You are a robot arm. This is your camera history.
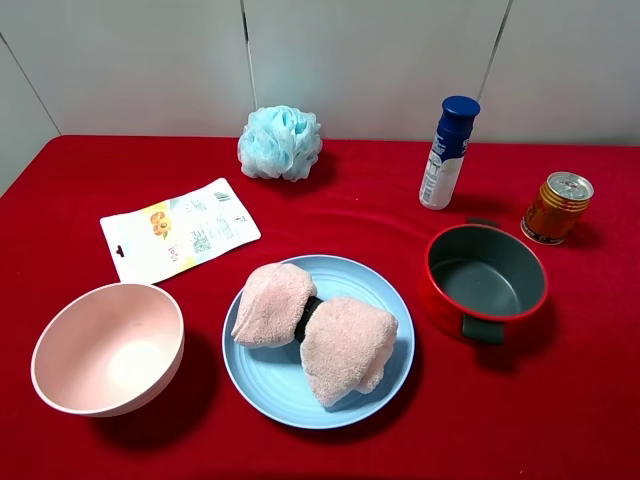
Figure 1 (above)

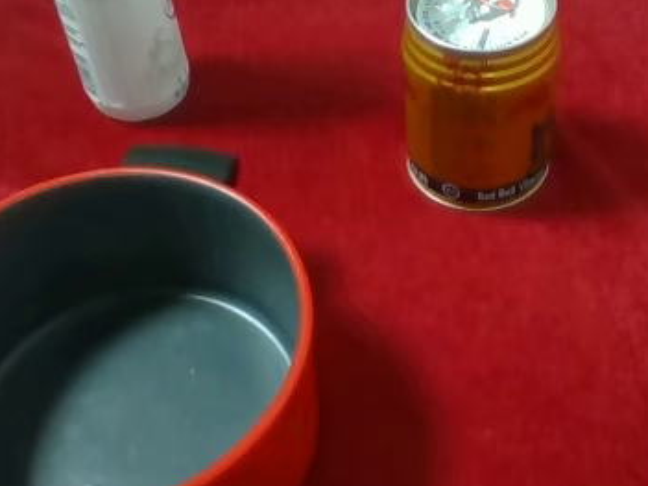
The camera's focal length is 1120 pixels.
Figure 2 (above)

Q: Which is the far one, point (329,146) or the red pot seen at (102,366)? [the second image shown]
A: Point (329,146).
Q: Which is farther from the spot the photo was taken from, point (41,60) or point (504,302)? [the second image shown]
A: Point (41,60).
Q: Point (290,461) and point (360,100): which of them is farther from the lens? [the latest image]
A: Point (360,100).
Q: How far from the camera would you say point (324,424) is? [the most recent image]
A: 42.6 cm.
